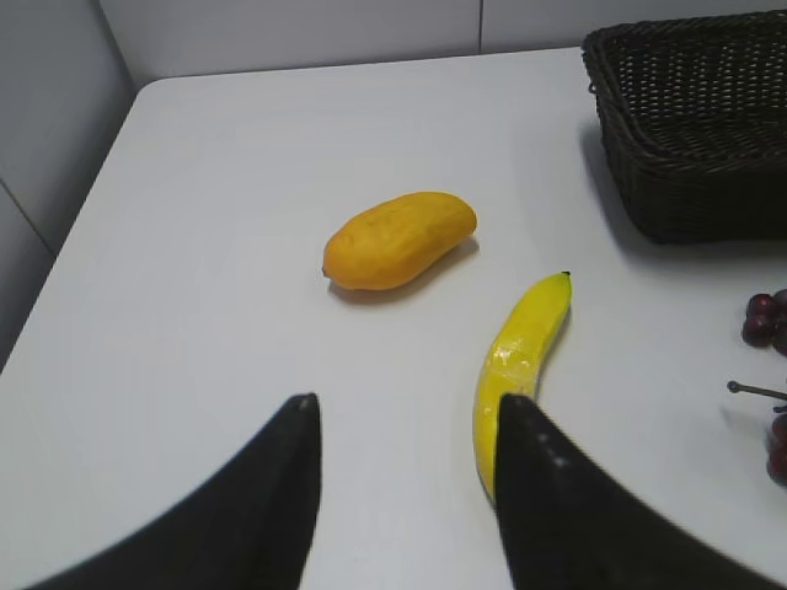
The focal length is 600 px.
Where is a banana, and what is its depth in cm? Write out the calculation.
Position in the image: (519, 359)
Opposite edges: (482, 369), (538, 391)
Span in pixels = √((538 - 482)² + (391 - 369)²) = 60 px
Actual span ≈ 3.5 cm
Depth = focal length · actual span / span in pixels = 600 · 3.5 / 60 = 35.0 cm
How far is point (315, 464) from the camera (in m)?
0.109
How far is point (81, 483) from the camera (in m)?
0.349
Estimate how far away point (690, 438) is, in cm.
35.3
